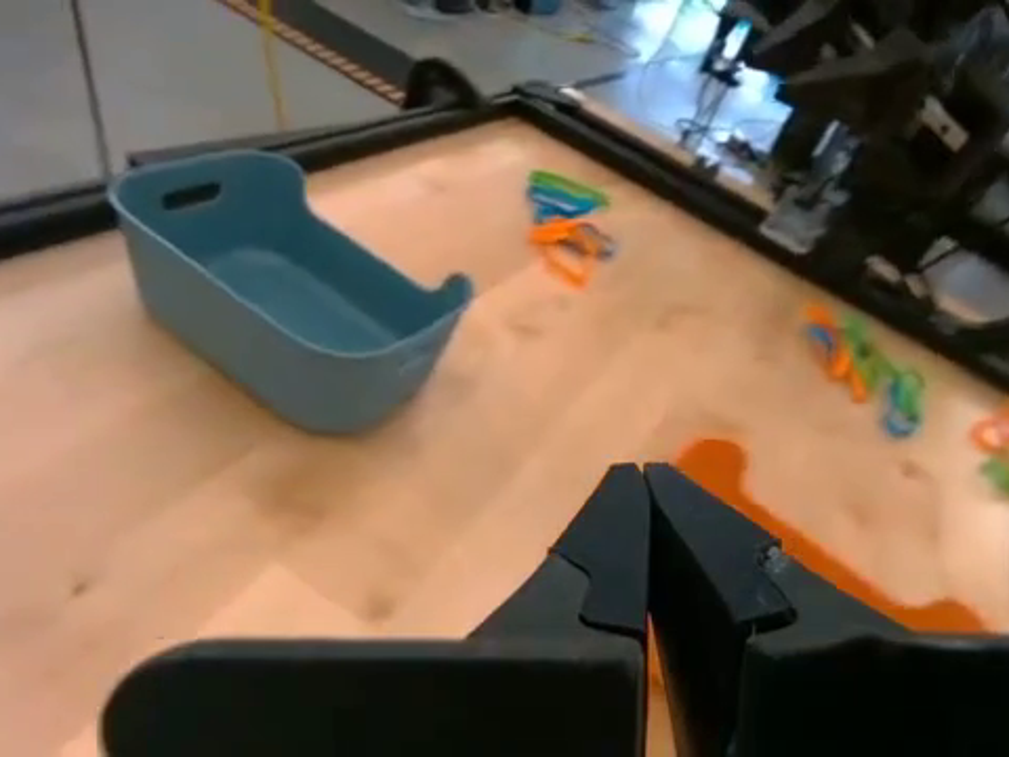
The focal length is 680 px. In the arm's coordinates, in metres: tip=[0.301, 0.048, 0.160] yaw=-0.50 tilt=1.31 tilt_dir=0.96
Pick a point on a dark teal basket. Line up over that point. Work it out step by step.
Dark teal basket: pixel (337, 360)
Where the gripper would land: below the picture
Offset right in the picture ~ -0.072 m
Offset up in the picture ~ 0.146 m
Picture right, in the arm's axes = (cos(yaw), sin(yaw)) = (cos(-0.50), sin(-0.50)) = (0.878, -0.479)
Picture up, in the arm's axes = (-sin(yaw), cos(yaw)) = (0.479, 0.878)
Move = offset right * picture right + offset up * picture up = -0.072 * (0.878, -0.479) + 0.146 * (0.479, 0.878) = (0.007, 0.163) m
Goal = tip + move = (0.301, 0.048) + (0.007, 0.163) = (0.308, 0.211) m
Distance to move = sqrt(0.007**2 + 0.163**2) = 0.163 m
Lined up to begin with (within 0.02 m)? 0.163 >= 0.02, so no
